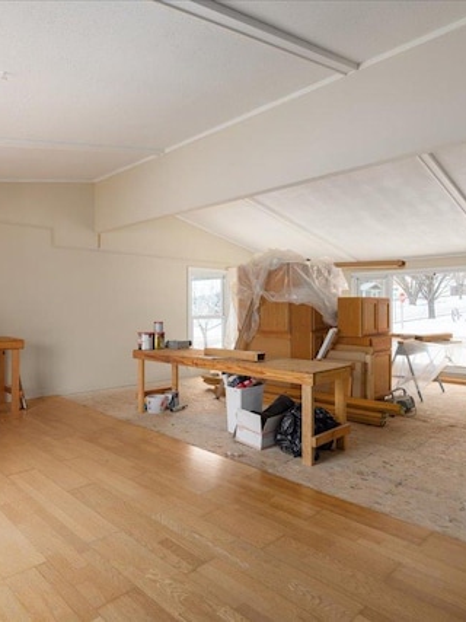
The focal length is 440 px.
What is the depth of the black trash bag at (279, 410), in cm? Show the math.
Edges: (260, 421), (292, 399)
True size ≈ 32.7 cm
Apparent size = √((292 − 260)² + (421 − 399)²) = 39 px
Distance from the camera = focal length × true size / apparent size = 440 × 32.7 / 39 = 368.9 cm
